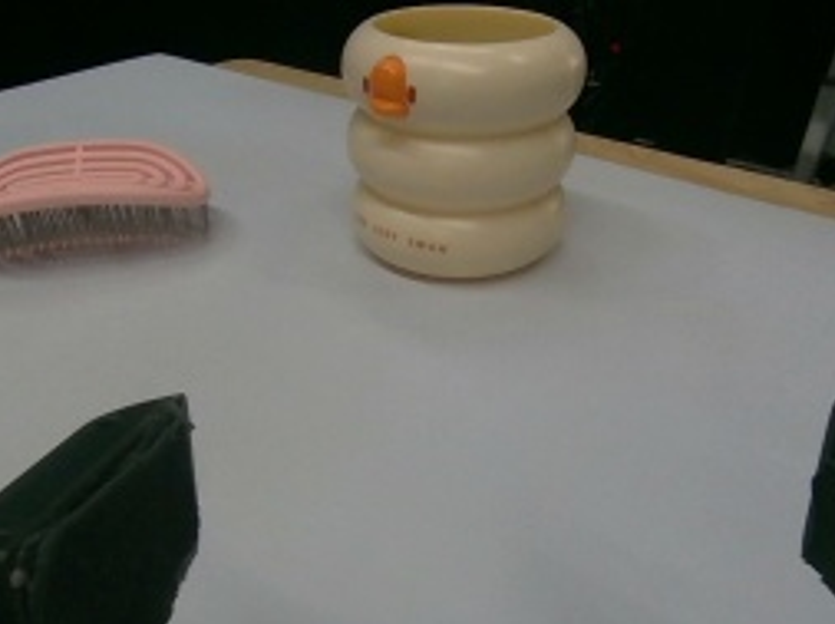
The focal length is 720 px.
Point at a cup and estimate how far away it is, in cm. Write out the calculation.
Location: (467, 140)
Edges: (348, 143), (572, 143)
Size in pixels = 572 − 348 = 224 px
Actual size ≈ 9.6 cm
Depth = focal length × actual size / size in pixels = 720 × 9.6 / 224 = 30.9 cm
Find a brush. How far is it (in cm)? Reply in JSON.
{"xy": [61, 196], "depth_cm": 32.2}
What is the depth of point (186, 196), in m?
0.336
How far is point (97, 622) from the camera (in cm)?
6.6
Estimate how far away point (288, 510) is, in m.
0.217
